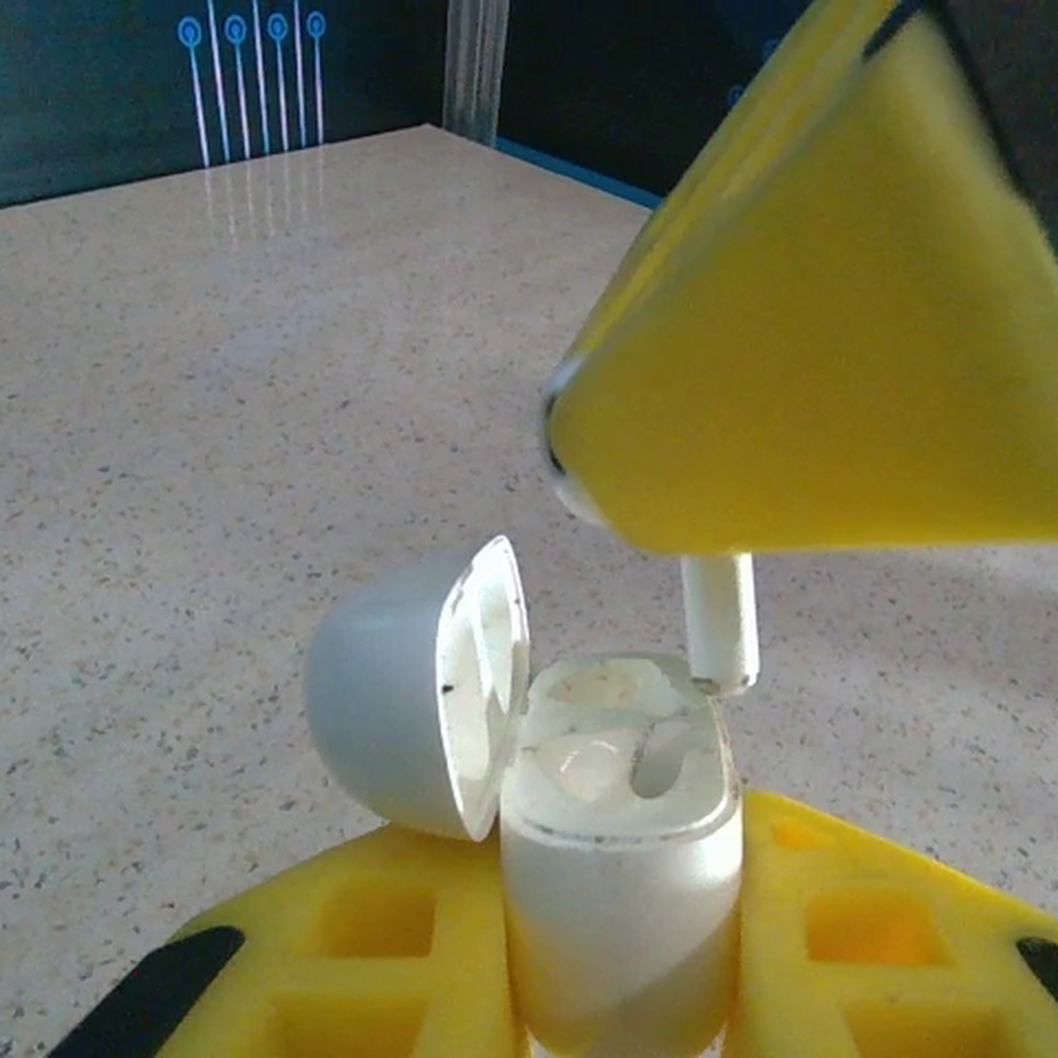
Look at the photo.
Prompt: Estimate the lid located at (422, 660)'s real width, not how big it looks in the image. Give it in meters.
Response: Roughly 0.020 m.

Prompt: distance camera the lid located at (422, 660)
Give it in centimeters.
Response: Roughly 6.4 cm.

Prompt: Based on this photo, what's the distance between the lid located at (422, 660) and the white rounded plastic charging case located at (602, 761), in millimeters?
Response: Roughly 18 mm.

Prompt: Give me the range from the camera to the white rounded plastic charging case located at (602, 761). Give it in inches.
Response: Roughly 2.8 in.

